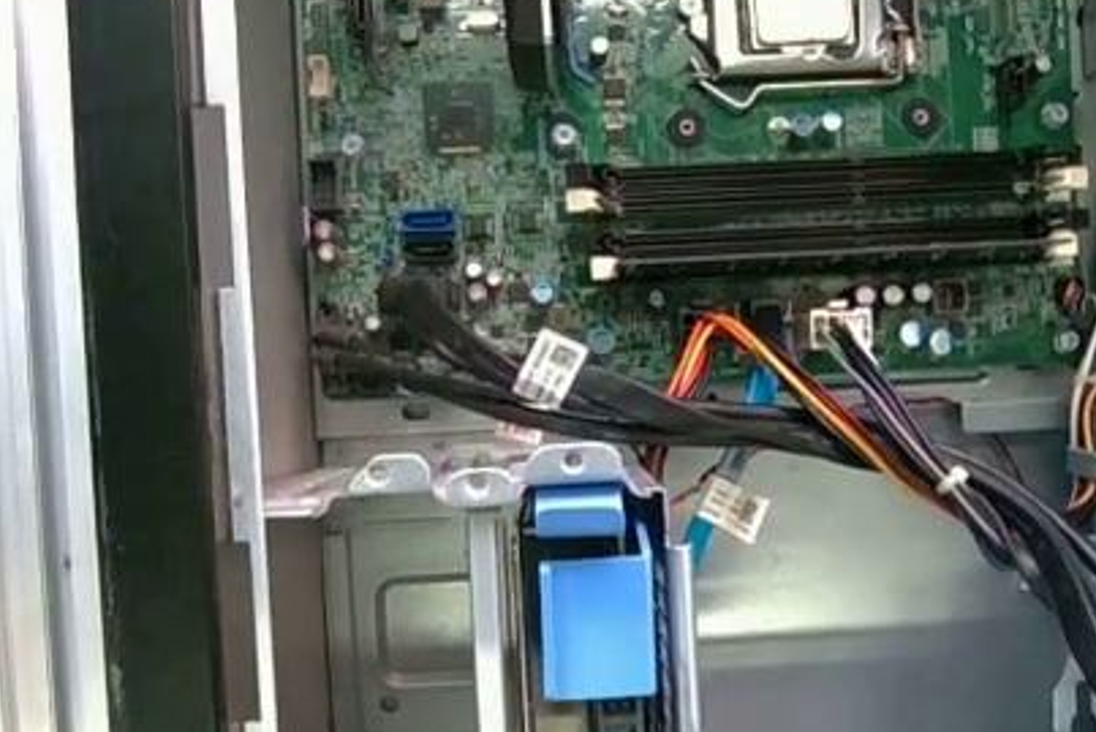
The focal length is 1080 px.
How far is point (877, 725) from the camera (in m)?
0.365
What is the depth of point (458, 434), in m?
0.352
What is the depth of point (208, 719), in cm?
18.3
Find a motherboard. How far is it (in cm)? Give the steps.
Pixel: (681, 28)
Edges: (300, 61), (1072, 61)
Size in the image = 1072 − 300 = 772 px
True size ≈ 24.7 cm
Depth = focal length × true size / size in the image = 1080 × 24.7 / 772 = 34.6 cm
